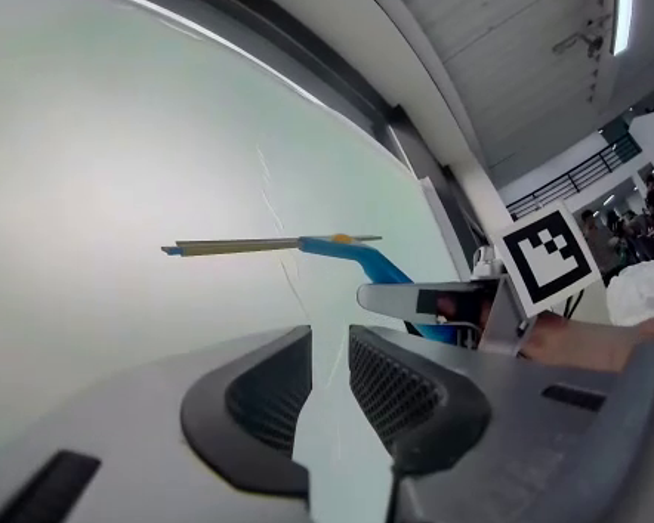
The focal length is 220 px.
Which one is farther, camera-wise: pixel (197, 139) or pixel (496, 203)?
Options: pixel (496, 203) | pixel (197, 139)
pixel (496, 203)
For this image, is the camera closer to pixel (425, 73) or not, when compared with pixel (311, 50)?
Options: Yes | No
No
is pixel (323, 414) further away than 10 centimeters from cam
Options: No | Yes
Yes
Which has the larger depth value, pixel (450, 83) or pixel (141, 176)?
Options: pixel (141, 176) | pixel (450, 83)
pixel (450, 83)
